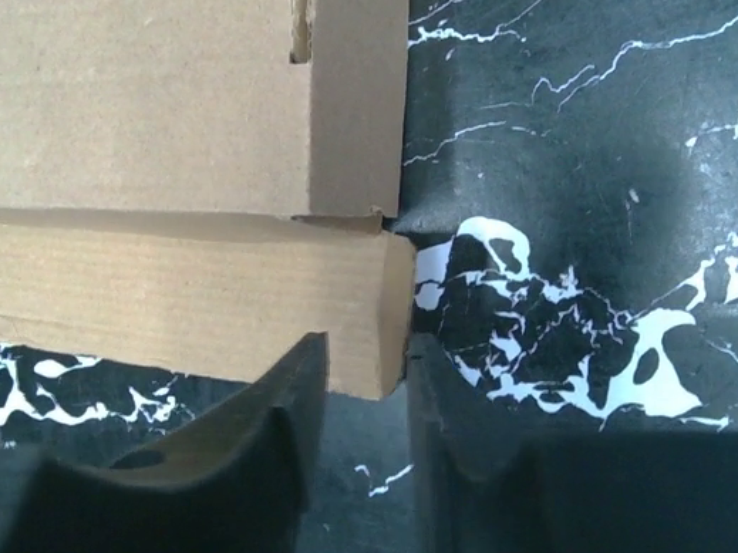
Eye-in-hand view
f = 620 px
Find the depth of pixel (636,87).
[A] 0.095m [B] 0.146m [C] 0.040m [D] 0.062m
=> B
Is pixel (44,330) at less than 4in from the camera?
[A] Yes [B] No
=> B
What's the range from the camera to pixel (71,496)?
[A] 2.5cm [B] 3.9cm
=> B
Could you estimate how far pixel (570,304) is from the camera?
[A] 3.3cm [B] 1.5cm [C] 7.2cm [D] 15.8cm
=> D
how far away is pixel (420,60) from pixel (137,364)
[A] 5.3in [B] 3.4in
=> A
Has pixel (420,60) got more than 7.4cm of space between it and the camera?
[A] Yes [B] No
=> A
